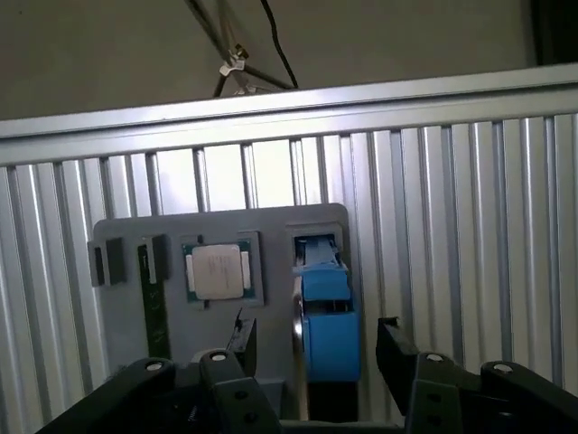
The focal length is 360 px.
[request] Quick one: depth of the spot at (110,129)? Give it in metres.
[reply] 0.289 m
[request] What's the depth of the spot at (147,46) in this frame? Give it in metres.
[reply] 1.078 m
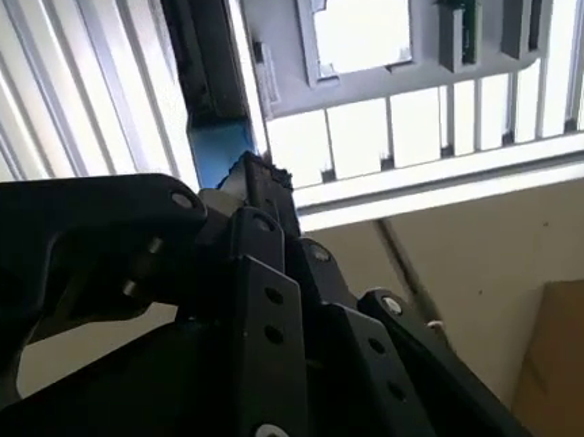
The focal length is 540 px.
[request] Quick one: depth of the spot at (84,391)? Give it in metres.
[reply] 0.068 m
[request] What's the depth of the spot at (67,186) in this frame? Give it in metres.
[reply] 0.094 m
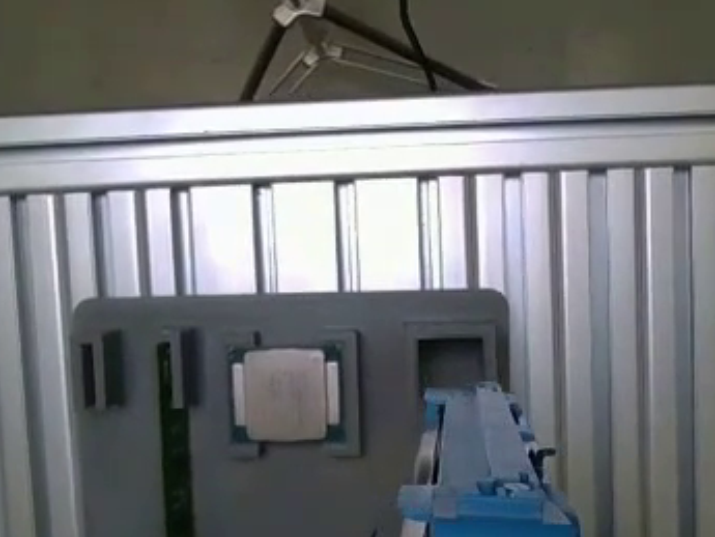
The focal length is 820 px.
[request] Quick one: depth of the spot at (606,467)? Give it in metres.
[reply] 0.378 m
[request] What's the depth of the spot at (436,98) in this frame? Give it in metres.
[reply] 0.389 m
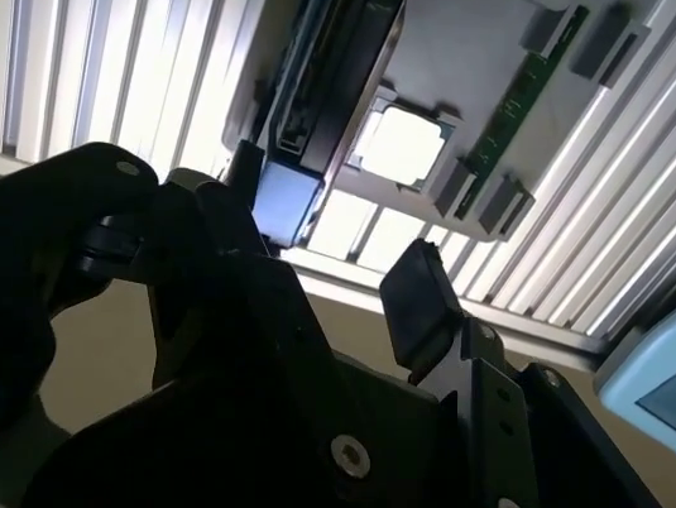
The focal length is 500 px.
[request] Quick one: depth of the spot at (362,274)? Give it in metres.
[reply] 0.376 m
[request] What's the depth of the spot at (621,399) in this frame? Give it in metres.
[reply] 0.416 m
